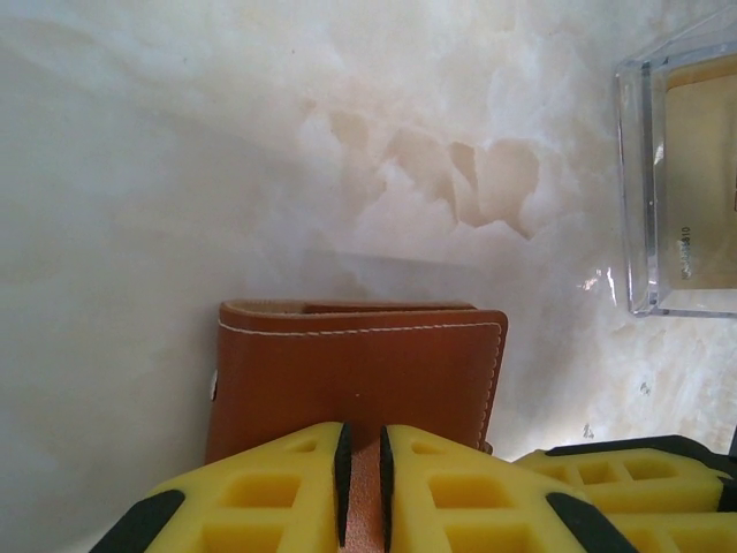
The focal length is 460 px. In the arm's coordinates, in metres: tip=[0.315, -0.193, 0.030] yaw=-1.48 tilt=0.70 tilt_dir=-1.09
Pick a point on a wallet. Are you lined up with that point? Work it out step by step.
Wallet: pixel (301, 365)
Where the gripper would land, going straight down: (357, 440)
Error right in the picture ≈ -0.013 m
Error up in the picture ≈ 0.020 m
Picture right, in the arm's axes = (cos(yaw), sin(yaw)) = (cos(-1.48), sin(-1.48)) = (0.091, -0.996)
Picture up, in the arm's axes = (-sin(yaw), cos(yaw)) = (0.996, 0.091)
Move = error right × picture right + error up × picture up = -0.013 × (0.091, -0.996) + 0.020 × (0.996, 0.091) = (0.019, 0.015) m
New position = tip + move = (0.315, -0.193) + (0.019, 0.015) = (0.334, -0.178) m
Distance to move = √(0.019² + 0.015²) = 0.024 m
Lined up (within 0.02 m)? 0.024 ≥ 0.02, so no
